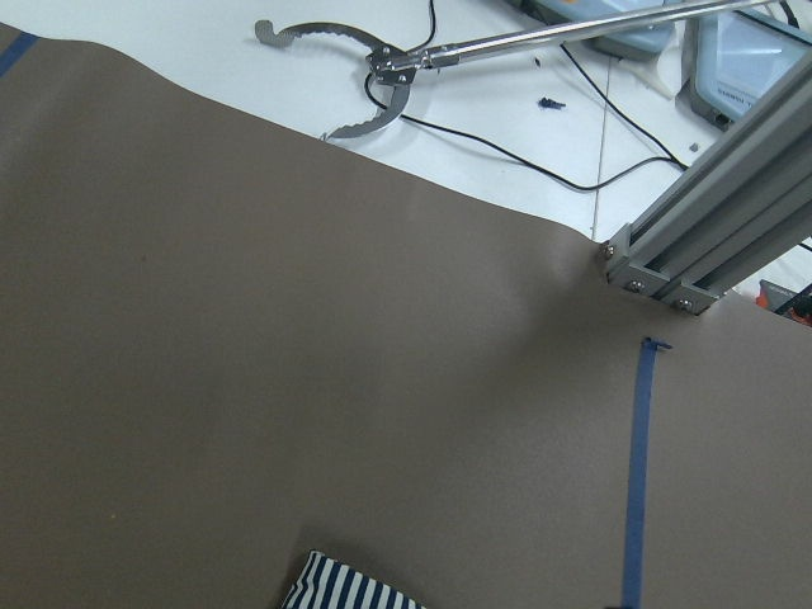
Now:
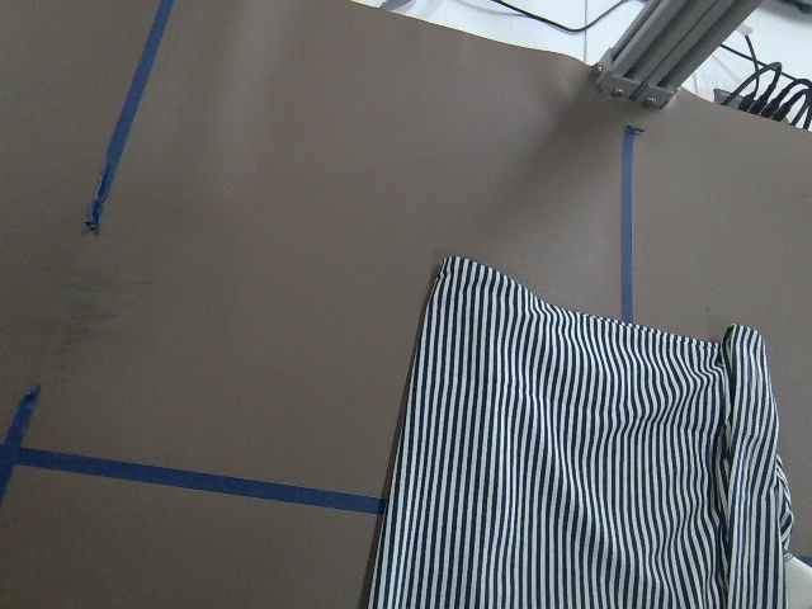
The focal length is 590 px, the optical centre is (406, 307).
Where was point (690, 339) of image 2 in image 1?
out of view
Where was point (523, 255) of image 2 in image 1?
[457, 549]
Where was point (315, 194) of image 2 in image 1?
[112, 407]
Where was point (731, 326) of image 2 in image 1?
out of view
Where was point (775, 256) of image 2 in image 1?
out of view
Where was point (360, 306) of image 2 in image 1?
out of view
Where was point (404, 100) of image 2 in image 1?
[307, 265]
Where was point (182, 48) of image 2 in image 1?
out of view
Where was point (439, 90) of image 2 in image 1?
[366, 256]
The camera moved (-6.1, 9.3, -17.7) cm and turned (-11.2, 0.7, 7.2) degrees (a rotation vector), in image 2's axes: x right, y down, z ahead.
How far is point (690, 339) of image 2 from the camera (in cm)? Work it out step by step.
In image 1: out of view, so can't triangulate
Estimated depth ≈ 47.0 cm
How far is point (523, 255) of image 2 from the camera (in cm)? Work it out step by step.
In image 1: (457, 549)
Lens distortion: small
With the camera's turn undone = (457, 549) rotated by (11.2, -0.7, -7.2) degrees = (468, 416)
Shift in y = 416 − 255 = 161 px
Pixels from centre = 416 − 307 = 109 px
Depth = (focal length × move down − pixels from centre × move ahead) ÷ shift = (590 × 9.3 − 109 × (-17.7)) ÷ 161 = (5487 − (-1929.3)) ÷ 161 = 7416.3 ÷ 161 = 46.1 cm
